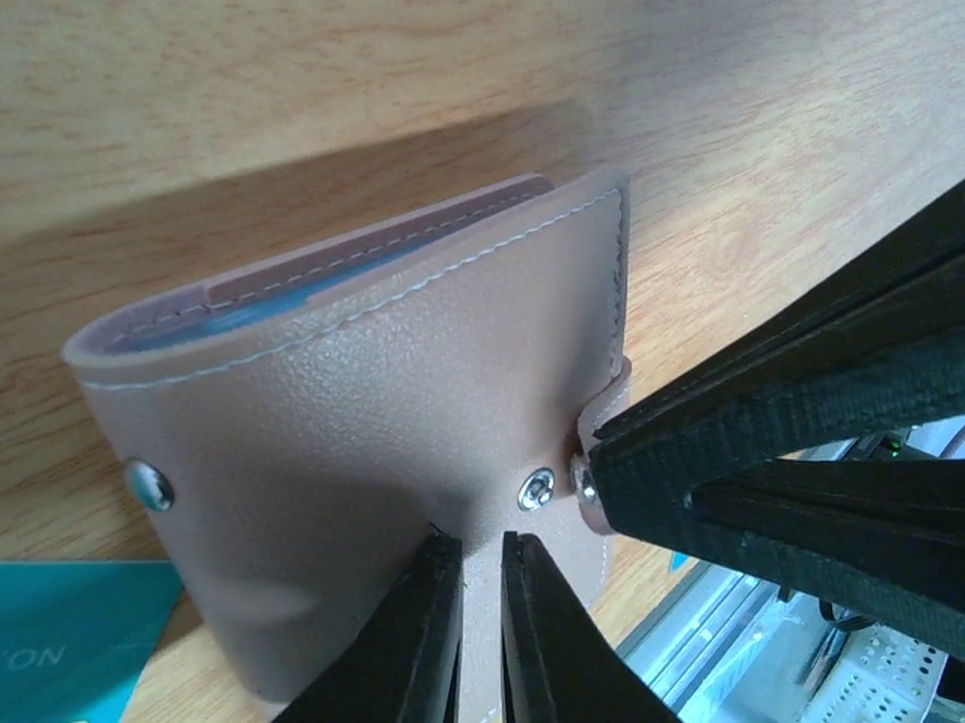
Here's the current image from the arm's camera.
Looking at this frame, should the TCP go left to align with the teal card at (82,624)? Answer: Yes
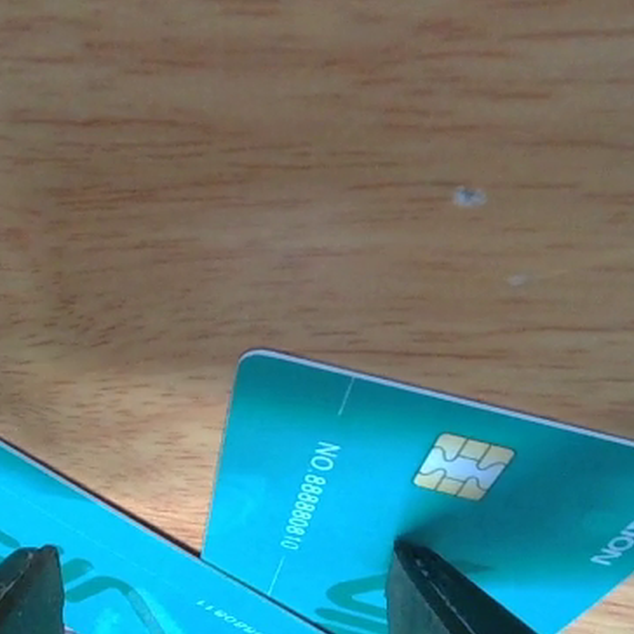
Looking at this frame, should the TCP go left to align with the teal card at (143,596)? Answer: Yes
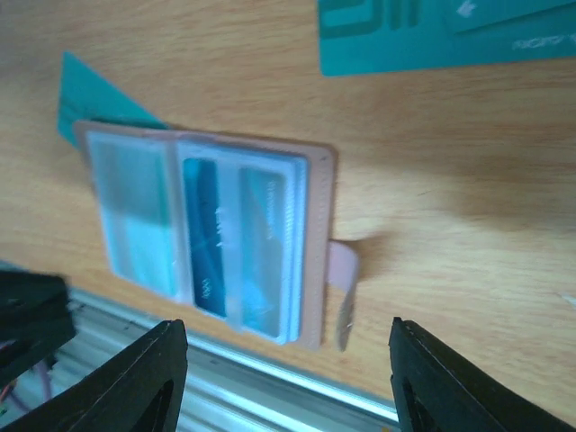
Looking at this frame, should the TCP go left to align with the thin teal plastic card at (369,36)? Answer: No
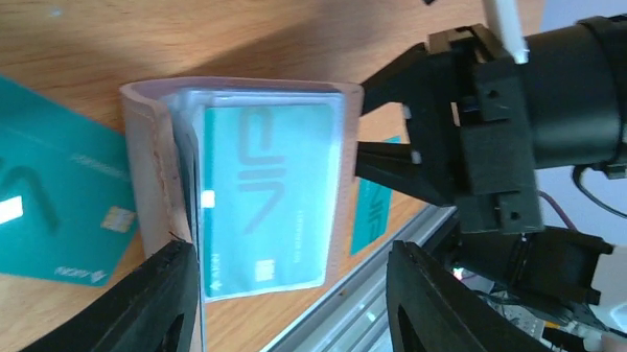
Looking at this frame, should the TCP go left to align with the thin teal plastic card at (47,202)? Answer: Yes
